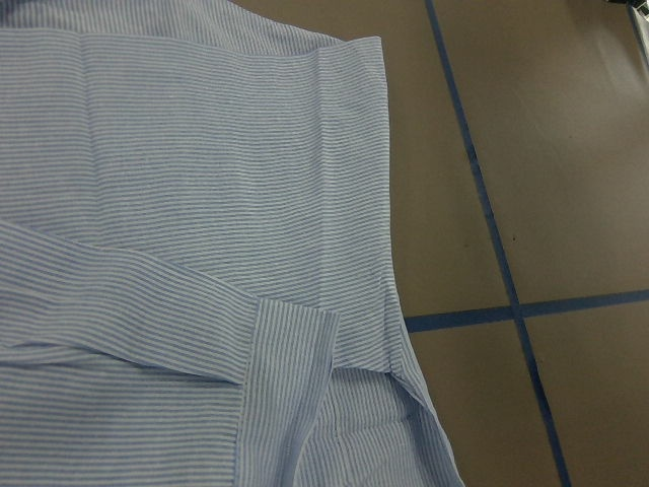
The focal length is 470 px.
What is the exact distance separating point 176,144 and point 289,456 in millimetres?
168

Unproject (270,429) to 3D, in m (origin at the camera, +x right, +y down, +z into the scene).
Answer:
(-0.026, 0.087, 0.224)

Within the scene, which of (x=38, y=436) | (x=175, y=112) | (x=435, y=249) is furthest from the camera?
(x=435, y=249)

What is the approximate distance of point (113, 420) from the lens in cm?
19.7

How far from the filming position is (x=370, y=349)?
0.260 m

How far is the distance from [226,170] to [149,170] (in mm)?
41

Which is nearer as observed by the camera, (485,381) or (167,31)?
(167,31)

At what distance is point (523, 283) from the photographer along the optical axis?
35.9 cm

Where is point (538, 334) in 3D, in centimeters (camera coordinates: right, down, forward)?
(15.8, 6.5, 34.8)

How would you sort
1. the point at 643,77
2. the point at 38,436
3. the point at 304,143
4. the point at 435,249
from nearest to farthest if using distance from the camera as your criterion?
1. the point at 38,436
2. the point at 304,143
3. the point at 435,249
4. the point at 643,77

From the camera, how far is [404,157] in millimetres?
342

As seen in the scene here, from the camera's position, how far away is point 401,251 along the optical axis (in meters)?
0.310

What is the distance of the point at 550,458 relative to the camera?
31.3 centimetres

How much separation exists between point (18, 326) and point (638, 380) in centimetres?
43.9

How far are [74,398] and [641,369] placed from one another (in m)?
0.424

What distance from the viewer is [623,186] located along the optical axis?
1.602ft

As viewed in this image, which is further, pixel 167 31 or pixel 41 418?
pixel 167 31

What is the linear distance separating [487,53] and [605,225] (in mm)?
198

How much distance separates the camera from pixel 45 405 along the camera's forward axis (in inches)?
7.35

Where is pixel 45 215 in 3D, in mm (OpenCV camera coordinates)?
(-125, -14, 211)

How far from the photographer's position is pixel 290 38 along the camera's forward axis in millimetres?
320

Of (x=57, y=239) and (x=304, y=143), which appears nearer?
(x=57, y=239)

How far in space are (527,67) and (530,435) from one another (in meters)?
0.352
